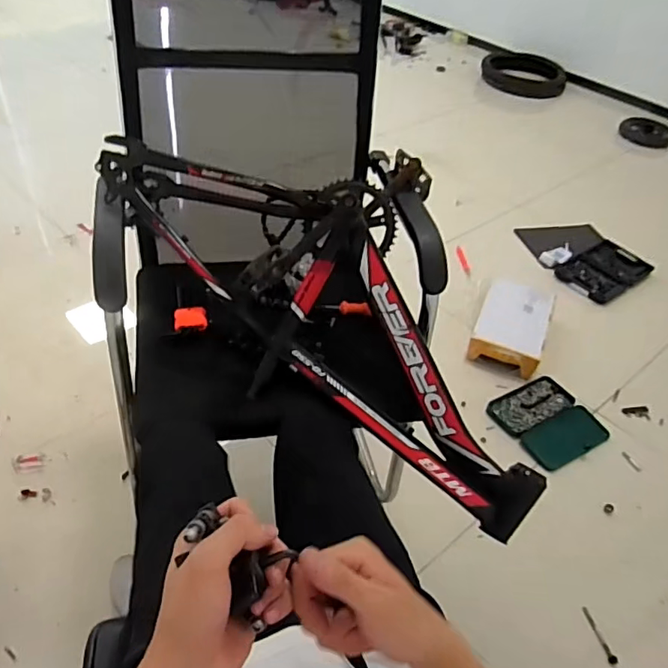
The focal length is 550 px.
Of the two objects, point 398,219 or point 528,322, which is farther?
point 528,322

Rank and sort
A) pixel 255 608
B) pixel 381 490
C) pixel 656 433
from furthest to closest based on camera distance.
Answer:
pixel 656 433, pixel 381 490, pixel 255 608

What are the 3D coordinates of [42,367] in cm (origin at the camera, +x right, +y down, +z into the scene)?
(-77.8, 9.8, 138.7)

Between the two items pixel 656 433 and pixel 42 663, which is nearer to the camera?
pixel 42 663

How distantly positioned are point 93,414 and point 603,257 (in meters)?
1.813

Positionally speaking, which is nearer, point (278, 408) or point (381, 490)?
point (278, 408)

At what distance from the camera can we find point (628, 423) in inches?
60.76

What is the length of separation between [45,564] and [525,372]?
132.6cm

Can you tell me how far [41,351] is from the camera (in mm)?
1421

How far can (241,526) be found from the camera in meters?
0.328

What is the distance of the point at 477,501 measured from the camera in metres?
0.830

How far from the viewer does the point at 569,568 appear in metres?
1.181

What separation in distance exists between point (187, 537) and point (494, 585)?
3.193 feet

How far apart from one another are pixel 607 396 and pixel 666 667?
0.733 m

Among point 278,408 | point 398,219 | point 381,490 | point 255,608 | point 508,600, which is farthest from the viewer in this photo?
point 381,490

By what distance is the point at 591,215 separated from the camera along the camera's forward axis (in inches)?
90.30

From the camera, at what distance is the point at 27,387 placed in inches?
52.68

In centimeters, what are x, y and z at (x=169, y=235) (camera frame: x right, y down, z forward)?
(-25.7, -14.3, 84.5)

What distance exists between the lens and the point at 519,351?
5.323 ft

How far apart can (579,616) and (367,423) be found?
692 millimetres

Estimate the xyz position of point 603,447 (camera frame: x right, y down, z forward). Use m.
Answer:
(0.692, 0.312, 1.465)

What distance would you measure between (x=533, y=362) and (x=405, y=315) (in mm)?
867

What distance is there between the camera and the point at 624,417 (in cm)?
155.1
